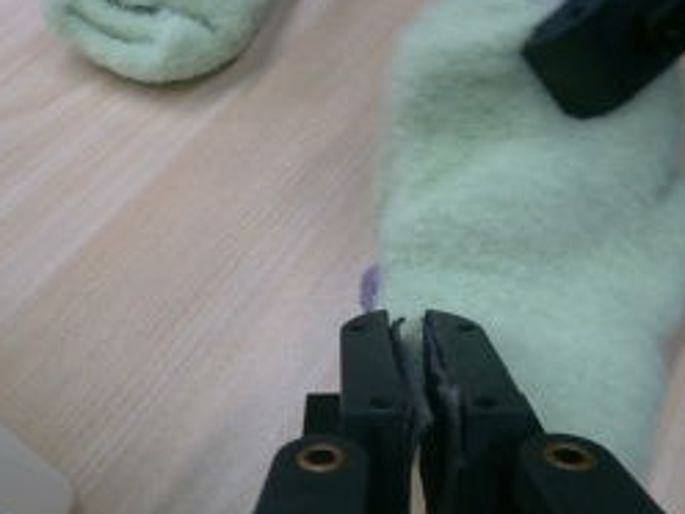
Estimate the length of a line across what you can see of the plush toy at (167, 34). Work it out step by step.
Actual size ≈ 6.2 cm
Endpoints: (62, 34), (252, 34)
Size in the image = 252 - 62 = 190 px
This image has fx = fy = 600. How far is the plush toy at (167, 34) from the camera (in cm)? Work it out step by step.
Depth = focal length · actual size / size in the image = 600 · 6.2 / 190 = 19.6 cm
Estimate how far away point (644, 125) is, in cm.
11.7
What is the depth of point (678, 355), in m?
0.150
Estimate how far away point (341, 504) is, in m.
0.062
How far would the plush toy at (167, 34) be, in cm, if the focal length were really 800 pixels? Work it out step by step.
Depth = focal length · actual size / size in the image = 800 · 6.2 / 190 = 26.1 cm
